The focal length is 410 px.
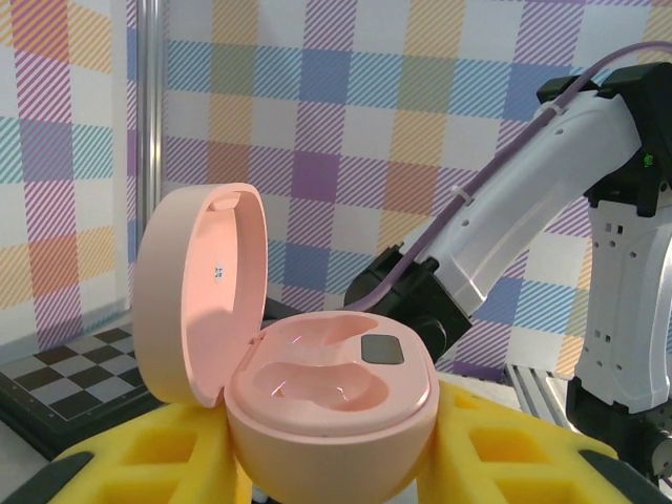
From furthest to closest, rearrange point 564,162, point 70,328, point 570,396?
point 70,328 → point 570,396 → point 564,162

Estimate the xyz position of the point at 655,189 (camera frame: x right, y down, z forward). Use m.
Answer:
(0.245, -0.048, 0.307)

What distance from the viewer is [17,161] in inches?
22.40

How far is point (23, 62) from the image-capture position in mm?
557

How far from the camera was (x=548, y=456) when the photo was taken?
61 millimetres

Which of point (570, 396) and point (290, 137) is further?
point (290, 137)

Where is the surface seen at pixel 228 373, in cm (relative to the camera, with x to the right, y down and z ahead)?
(-2.1, 2.5, 8.4)

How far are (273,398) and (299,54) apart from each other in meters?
0.76

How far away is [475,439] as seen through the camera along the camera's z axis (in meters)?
0.07

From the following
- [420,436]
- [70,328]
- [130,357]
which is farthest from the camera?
[70,328]

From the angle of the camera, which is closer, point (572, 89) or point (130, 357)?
point (572, 89)

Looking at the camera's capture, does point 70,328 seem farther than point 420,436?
Yes

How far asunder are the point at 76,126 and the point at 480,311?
756mm

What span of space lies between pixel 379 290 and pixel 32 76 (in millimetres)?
601

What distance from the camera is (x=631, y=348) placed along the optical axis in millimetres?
363

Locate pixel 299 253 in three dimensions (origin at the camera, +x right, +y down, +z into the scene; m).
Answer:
(-0.059, 0.000, 0.808)

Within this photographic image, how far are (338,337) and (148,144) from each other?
819mm

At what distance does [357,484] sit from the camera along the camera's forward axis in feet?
0.20

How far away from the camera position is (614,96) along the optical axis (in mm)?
276

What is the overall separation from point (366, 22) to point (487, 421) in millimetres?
753

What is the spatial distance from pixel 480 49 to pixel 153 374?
74.9cm

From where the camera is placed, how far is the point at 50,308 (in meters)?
0.66

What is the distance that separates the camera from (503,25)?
25.66 inches
